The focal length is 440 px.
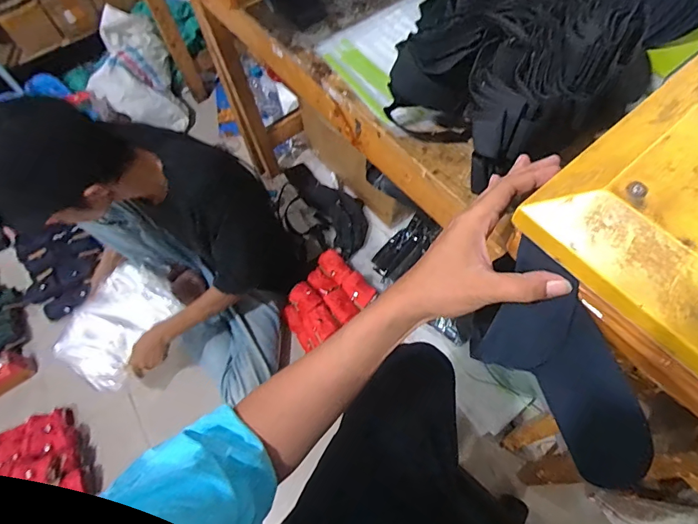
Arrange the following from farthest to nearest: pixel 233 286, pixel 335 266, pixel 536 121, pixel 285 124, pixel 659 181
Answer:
pixel 285 124, pixel 335 266, pixel 233 286, pixel 536 121, pixel 659 181

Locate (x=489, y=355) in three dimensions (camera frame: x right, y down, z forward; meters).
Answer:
(0.129, 0.086, 0.393)

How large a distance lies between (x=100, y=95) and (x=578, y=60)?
59.33 inches

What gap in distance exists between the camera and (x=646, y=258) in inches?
11.31

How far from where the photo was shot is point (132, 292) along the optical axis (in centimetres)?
109.9

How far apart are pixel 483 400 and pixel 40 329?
120.4 centimetres

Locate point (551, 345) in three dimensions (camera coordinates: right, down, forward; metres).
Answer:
(0.173, 0.071, 0.364)

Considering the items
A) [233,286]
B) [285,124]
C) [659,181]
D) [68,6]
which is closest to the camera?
[659,181]

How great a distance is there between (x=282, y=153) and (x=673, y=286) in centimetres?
141.7

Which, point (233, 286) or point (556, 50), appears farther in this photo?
point (233, 286)

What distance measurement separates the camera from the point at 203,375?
1.171 meters

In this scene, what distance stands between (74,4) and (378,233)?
1.381 metres

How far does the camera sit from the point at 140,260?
115.5cm

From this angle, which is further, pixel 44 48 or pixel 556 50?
pixel 44 48

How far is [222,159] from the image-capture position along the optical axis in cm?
102.8

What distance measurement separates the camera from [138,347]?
1017mm

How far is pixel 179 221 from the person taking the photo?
3.499ft

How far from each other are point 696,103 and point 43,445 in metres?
1.323

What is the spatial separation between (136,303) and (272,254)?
0.425 meters

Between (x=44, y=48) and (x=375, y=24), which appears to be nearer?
(x=375, y=24)

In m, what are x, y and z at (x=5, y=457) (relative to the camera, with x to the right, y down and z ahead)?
(-0.786, 0.448, 1.042)

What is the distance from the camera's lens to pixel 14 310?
4.077 ft

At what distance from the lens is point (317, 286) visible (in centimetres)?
122.1
